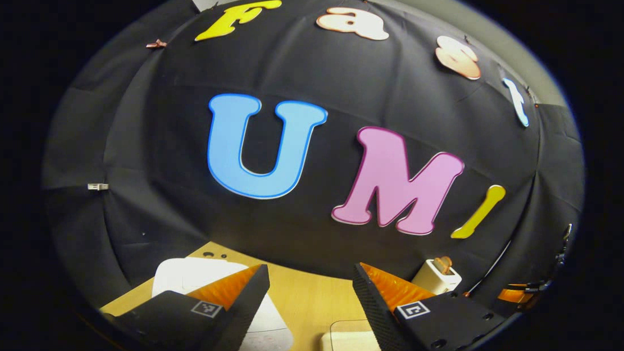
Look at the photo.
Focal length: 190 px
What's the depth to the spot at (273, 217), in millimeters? 529
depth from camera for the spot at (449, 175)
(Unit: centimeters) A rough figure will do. 44
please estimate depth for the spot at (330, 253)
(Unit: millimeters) 565
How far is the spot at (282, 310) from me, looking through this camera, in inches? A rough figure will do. 15
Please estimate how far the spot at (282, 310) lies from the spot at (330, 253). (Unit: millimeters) 276
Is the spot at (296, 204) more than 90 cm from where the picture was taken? No
